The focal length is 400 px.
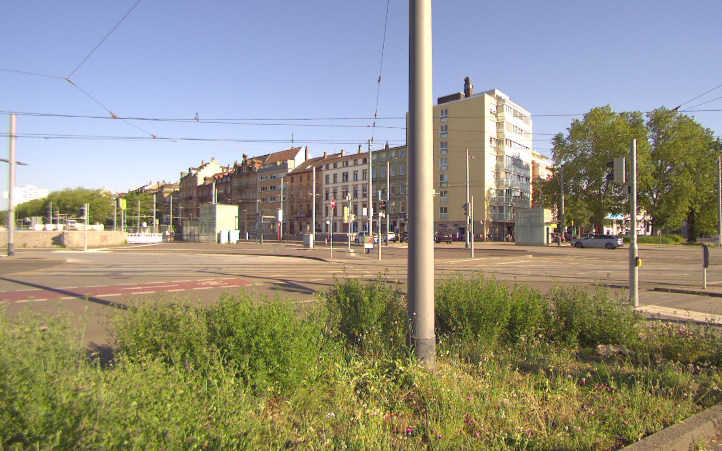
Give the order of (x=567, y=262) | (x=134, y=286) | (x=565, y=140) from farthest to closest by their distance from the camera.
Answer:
(x=565, y=140)
(x=567, y=262)
(x=134, y=286)

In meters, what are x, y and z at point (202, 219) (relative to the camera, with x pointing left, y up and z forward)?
(17.93, 0.66, 45.54)

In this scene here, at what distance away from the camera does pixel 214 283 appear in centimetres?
1090

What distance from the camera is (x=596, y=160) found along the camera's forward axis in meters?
57.1

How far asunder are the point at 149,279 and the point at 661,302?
12.9 metres

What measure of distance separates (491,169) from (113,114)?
59.8 metres

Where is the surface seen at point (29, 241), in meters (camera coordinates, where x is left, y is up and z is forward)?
(27.20, -1.30, 33.35)

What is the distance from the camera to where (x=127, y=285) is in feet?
34.5

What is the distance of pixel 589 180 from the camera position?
188ft

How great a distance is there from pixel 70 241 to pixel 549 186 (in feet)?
204

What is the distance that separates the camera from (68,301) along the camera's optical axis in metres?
8.26

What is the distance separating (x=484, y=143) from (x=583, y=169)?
49.4 feet

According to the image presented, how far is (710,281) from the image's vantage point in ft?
38.9

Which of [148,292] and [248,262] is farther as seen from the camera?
[248,262]

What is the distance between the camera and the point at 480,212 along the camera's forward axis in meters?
63.2

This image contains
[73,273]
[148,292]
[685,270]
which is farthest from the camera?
[685,270]

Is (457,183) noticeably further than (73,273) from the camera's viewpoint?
Yes

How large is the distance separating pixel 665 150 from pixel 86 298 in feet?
222

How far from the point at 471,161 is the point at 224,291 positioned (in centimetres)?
5976

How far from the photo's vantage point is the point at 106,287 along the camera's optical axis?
997 centimetres

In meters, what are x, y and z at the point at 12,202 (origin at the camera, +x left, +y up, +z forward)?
(18.15, 1.14, 21.16)

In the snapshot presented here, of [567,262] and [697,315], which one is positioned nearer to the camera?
[697,315]

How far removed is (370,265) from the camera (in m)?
16.8
